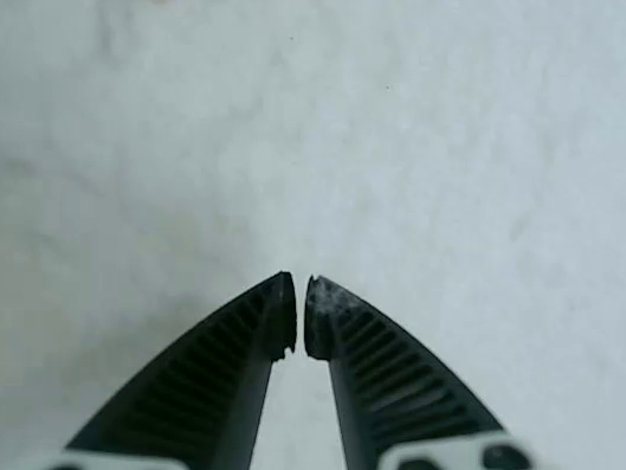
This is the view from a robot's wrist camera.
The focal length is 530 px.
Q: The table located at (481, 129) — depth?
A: ~20.5 cm
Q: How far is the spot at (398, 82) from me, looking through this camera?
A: ~19.0 cm
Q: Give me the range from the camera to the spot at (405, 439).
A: ~8.5 cm
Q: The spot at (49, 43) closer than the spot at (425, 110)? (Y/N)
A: Y
